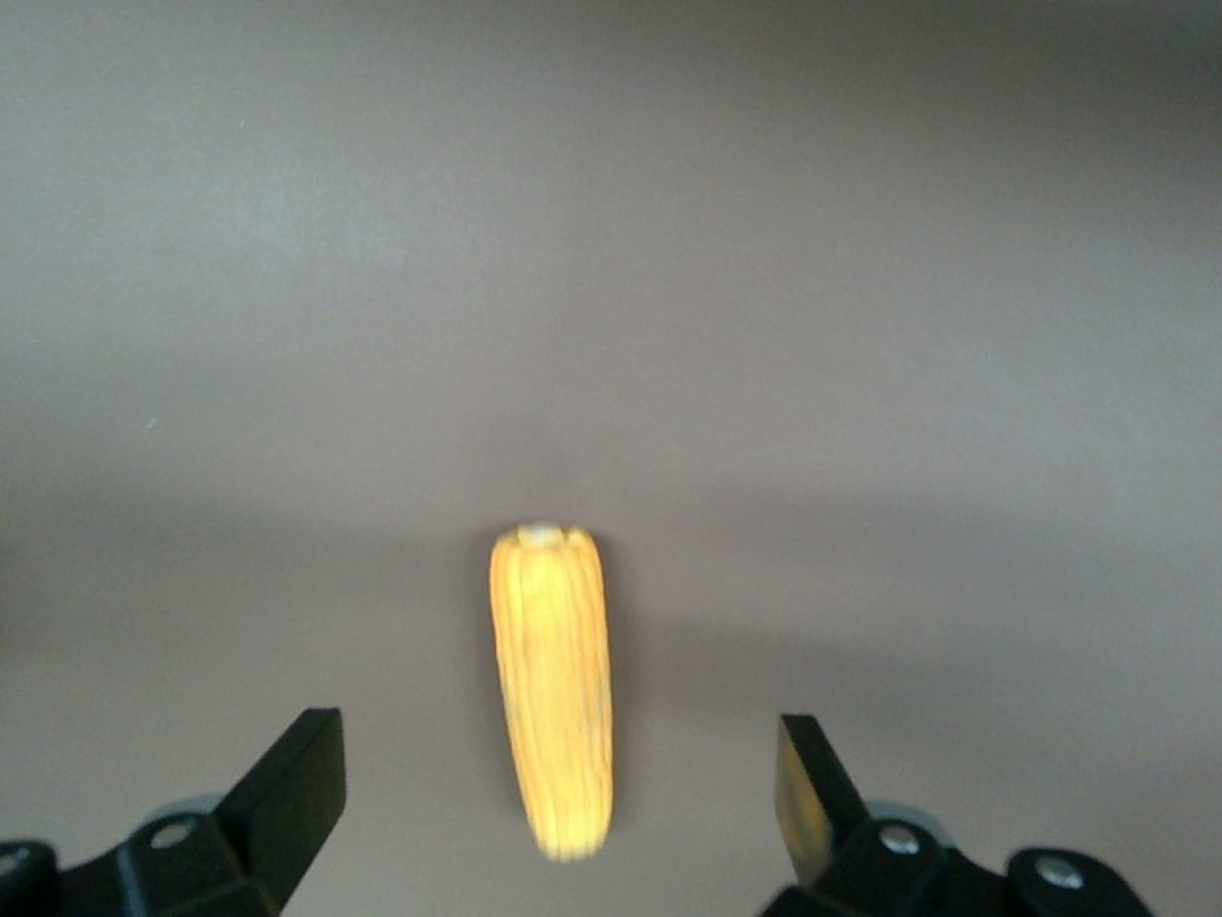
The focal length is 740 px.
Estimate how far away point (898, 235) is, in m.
0.336
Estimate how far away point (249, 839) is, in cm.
11.3
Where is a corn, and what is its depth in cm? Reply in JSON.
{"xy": [548, 610], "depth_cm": 32.3}
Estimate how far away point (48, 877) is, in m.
0.102
